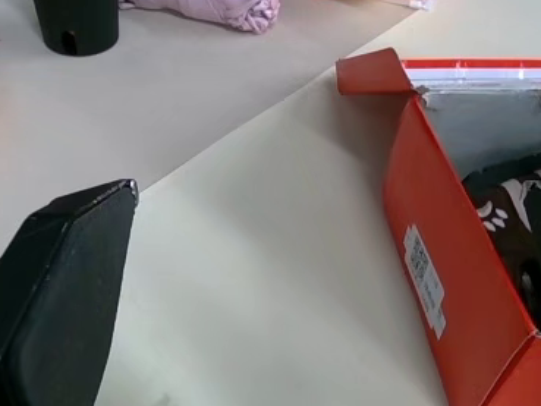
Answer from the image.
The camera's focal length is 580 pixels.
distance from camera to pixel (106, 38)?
412 millimetres

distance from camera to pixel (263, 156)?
346 millimetres

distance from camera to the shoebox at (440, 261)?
240 millimetres

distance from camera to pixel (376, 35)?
473 millimetres

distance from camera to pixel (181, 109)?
376 millimetres

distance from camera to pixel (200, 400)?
241 millimetres

